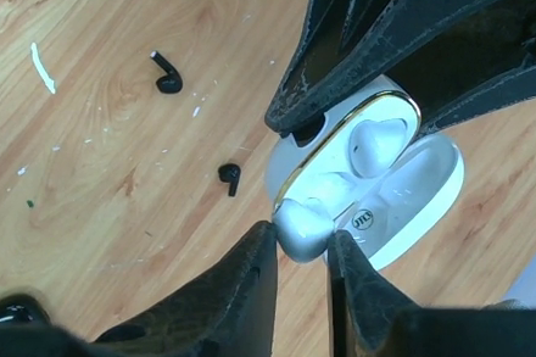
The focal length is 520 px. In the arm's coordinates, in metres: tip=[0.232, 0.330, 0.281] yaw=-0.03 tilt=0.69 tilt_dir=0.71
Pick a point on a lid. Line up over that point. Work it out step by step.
Lid: pixel (364, 184)
Spot straight below the gripper: (301, 239)
Error right in the image: about 0.021 m
Error up in the image: about 0.012 m
Image right, in the arm's axes = (cos(yaw), sin(yaw)) = (cos(-0.03), sin(-0.03)) = (1.000, -0.030)
Image up, in the arm's axes = (-sin(yaw), cos(yaw)) = (0.030, 1.000)
Move = error right * image right + error up * image up = 0.021 * (1.000, -0.030) + 0.012 * (0.030, 1.000) = (0.021, 0.011) m
New position = tip + move = (0.232, 0.330) + (0.021, 0.011) = (0.253, 0.341) m
Length of the move = sqrt(0.021^2 + 0.011^2) = 0.024 m
Lined up before the move (within 0.02 m)? 0.024 >= 0.02, so no
